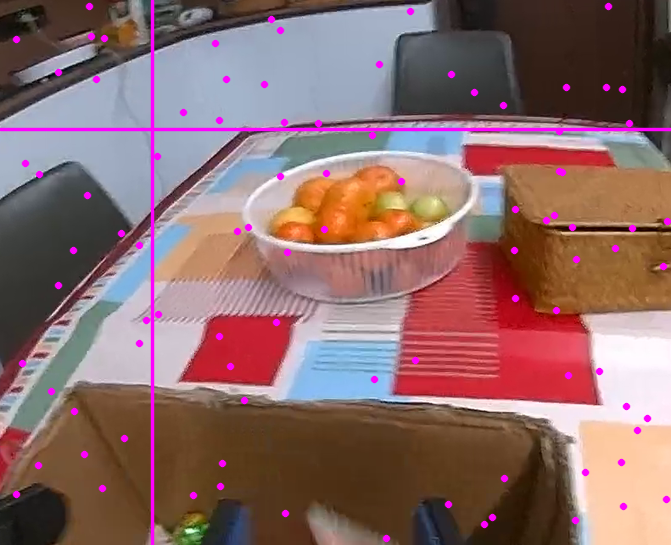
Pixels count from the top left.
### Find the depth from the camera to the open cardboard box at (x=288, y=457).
~8.7 inches.

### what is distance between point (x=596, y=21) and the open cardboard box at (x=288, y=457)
~92.7 inches.

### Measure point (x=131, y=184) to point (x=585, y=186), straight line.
~53.2 inches.

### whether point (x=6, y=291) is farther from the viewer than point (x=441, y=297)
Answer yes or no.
Yes.

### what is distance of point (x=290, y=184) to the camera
~25.7 inches.

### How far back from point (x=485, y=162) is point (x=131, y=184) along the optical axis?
~27.4 inches.

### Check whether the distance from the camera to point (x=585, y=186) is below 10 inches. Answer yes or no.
No.

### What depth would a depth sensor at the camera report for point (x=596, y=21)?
~74.3 inches.

